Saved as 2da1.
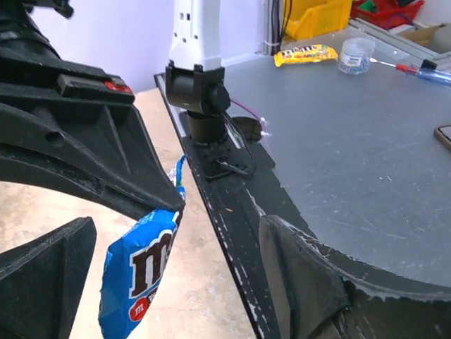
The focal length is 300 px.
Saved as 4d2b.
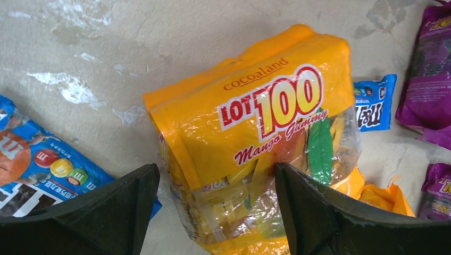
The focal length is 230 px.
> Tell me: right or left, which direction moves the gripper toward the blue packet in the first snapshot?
left
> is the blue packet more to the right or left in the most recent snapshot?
right
